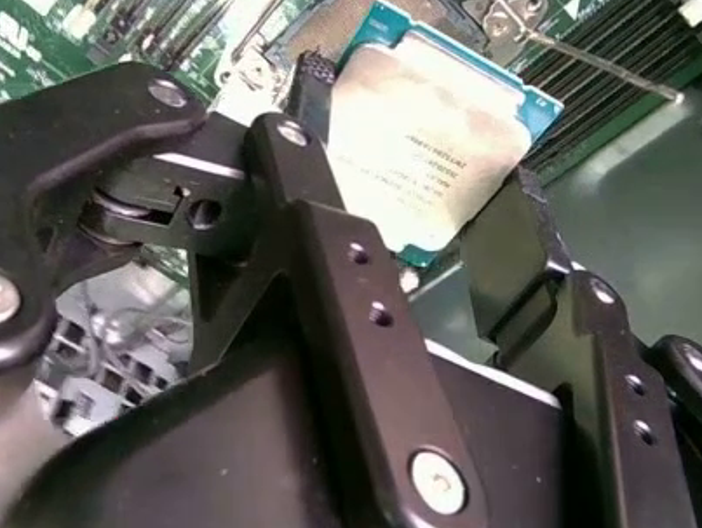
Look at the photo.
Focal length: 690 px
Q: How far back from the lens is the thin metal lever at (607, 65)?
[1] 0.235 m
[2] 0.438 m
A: [1]
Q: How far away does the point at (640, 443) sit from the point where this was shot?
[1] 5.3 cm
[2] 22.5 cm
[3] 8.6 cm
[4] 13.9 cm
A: [3]
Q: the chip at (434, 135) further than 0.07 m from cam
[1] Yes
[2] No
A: [1]
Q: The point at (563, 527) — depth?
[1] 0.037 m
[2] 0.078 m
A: [2]
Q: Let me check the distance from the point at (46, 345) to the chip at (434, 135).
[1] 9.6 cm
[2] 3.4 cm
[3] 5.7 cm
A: [1]
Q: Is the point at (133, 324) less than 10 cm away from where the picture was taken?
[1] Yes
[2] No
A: [2]
